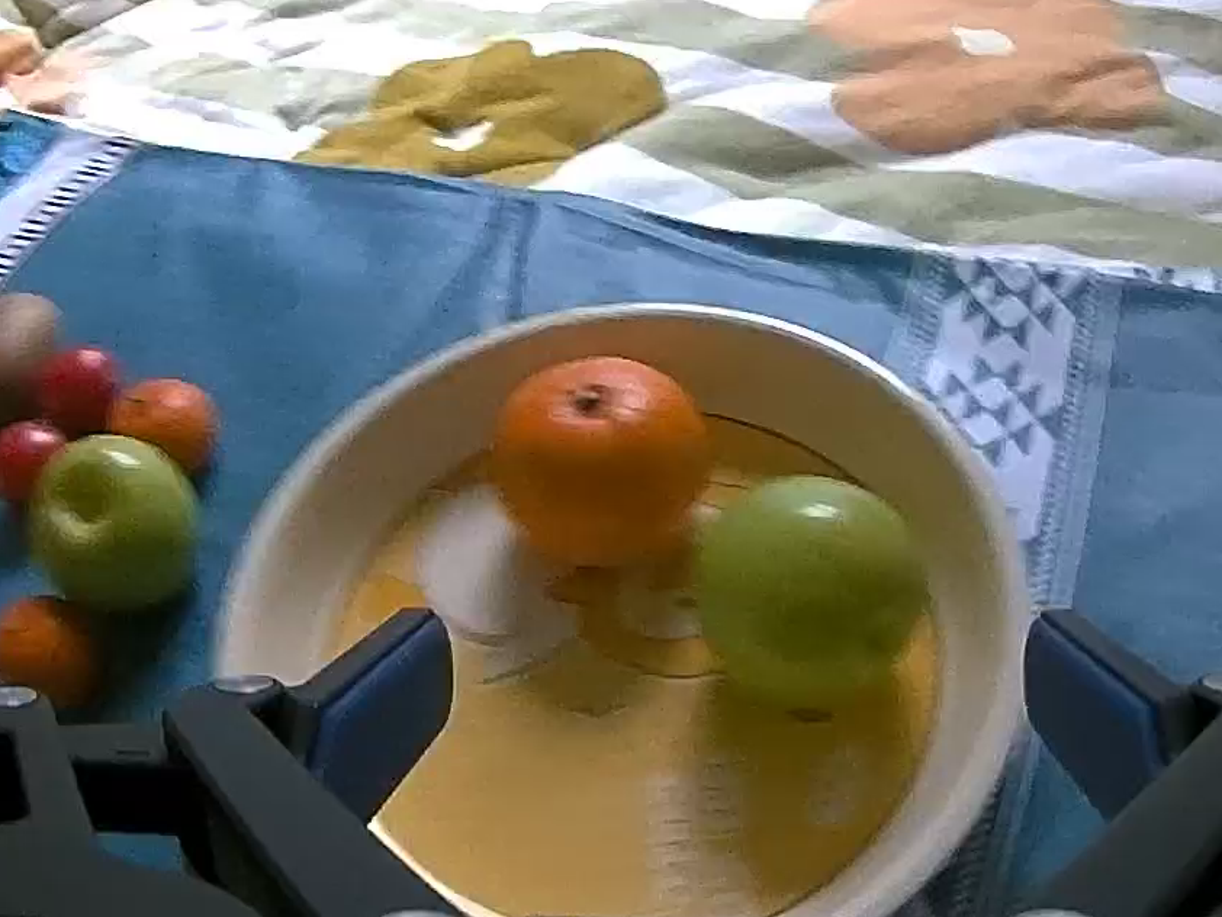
From the image, the width of the green apple at pixel (807, 581) is estimated at 5.3 cm.
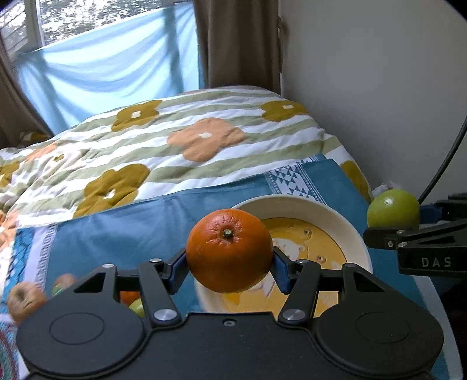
From the image, the width of the large orange at pixel (229, 245) is estimated at 5.0 cm.
